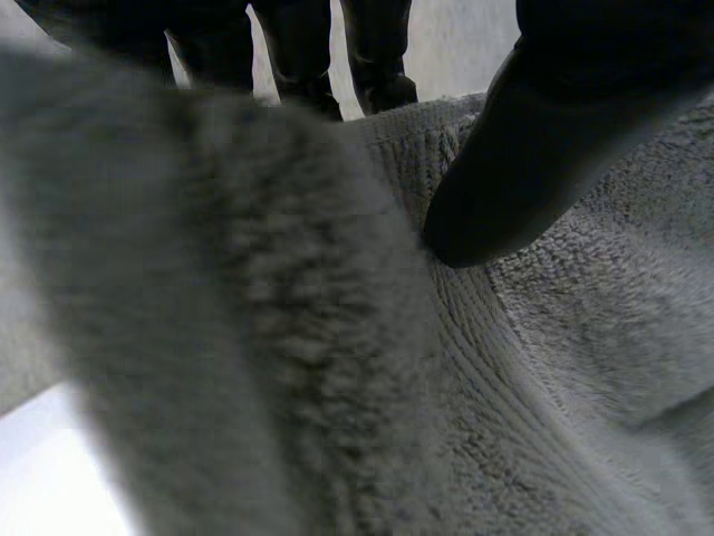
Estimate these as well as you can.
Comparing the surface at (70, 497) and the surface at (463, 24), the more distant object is the surface at (463, 24).
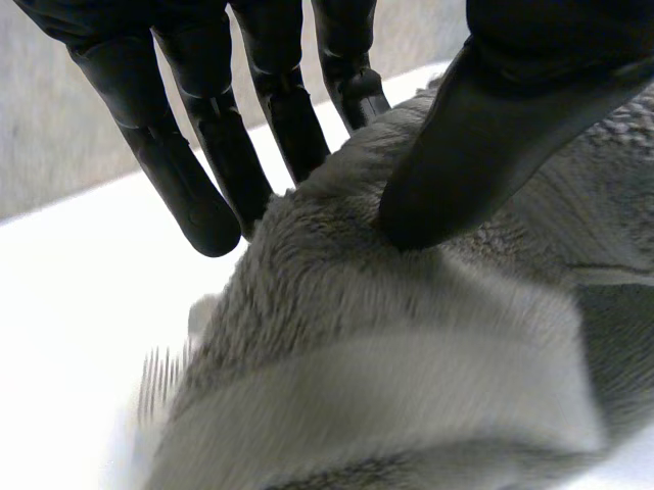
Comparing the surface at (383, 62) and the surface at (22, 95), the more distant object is the surface at (383, 62).
